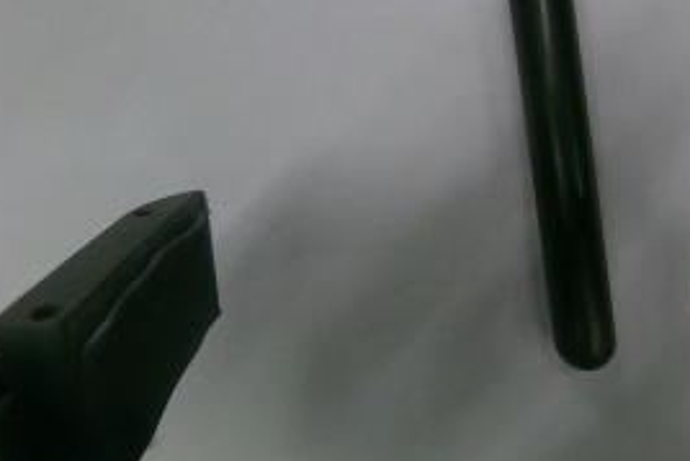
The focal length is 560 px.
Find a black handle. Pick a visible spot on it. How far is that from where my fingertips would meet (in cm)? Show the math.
Where the fingertips would meet: pixel (452, 215), depth ≈ 11.4 cm
Black handle: pixel (541, 3), depth ≈ 10.2 cm
Forward = object depth − fingertip depth = 10.2 − 11.4 = -1.2 cm
Right of the fingertips ≈ 1.5 cm
Down from the fingertips ≈ -3.9 cm
Straight-line distance = √(forward² + right² + down²) = √((-1.2)² + 1.5² + (-3.9)²) = 4.3 cm
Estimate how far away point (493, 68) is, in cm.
11.4
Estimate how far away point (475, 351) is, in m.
0.12
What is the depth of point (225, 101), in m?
0.12
